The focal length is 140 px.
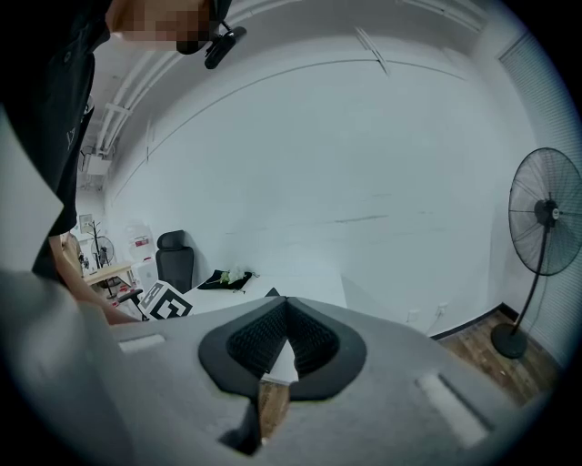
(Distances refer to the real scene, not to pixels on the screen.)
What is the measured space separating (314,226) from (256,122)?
2.503ft

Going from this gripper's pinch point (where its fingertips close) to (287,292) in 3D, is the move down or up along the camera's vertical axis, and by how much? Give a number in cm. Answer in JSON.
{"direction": "down", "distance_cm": 25.9}

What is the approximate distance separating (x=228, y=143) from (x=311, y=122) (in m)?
0.57

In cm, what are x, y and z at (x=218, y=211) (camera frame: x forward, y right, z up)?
(91.9, -48.0, 13.2)

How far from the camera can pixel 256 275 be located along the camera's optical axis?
35.31 inches

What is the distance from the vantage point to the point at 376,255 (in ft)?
2.22

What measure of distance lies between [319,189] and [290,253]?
0.40 meters

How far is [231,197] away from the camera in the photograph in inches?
34.36

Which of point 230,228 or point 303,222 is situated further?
point 230,228

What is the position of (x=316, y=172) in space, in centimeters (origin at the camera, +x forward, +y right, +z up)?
(70.5, 16.7, 31.3)

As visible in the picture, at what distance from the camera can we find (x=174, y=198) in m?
1.06

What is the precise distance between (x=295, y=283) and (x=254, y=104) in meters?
1.19

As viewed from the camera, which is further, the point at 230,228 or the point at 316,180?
the point at 230,228

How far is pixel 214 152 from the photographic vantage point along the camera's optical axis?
0.87m

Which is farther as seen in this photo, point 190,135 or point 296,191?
point 190,135

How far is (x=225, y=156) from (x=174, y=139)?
81.2 centimetres

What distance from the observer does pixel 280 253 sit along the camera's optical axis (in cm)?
83.0

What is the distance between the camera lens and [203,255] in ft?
3.38

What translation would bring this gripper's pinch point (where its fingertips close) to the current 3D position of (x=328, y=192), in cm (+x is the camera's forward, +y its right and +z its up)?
(59.7, 23.5, 25.4)

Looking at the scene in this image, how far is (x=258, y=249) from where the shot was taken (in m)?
0.87

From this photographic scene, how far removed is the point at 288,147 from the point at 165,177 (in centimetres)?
129.7

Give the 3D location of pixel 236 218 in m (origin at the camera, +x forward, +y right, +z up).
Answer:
(0.883, -0.328, 0.075)

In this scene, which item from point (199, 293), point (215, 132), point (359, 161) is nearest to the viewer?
point (359, 161)

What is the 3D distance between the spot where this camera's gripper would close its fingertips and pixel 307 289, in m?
0.60

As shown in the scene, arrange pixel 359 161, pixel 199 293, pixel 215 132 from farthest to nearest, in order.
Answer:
1. pixel 215 132
2. pixel 199 293
3. pixel 359 161

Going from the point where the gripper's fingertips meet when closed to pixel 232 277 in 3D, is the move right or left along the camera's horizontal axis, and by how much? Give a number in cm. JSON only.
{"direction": "left", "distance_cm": 31.2}

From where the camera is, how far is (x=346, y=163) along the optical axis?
2.150 ft
